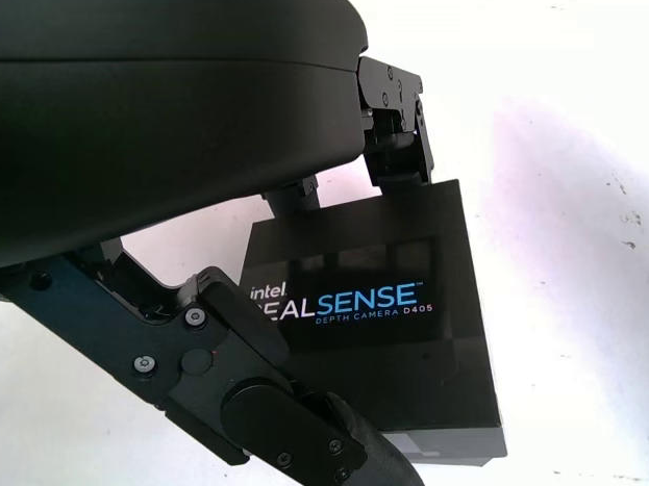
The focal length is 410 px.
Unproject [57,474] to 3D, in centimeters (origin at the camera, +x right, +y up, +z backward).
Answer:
(-13.6, -11.8, -20.8)

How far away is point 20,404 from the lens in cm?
23.3

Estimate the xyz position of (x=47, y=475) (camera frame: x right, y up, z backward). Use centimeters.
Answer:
(-14.2, -11.9, -20.8)

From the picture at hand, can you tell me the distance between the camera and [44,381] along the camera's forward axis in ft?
0.778

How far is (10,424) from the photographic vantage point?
0.228 metres

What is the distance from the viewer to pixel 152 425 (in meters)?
0.210

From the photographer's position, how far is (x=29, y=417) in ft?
0.746

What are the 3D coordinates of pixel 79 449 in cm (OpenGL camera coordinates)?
(-12.7, -10.7, -21.2)

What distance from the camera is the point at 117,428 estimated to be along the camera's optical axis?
0.700ft

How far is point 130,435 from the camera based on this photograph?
0.687 ft

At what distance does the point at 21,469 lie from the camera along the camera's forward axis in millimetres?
213

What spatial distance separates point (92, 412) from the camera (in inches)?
8.69
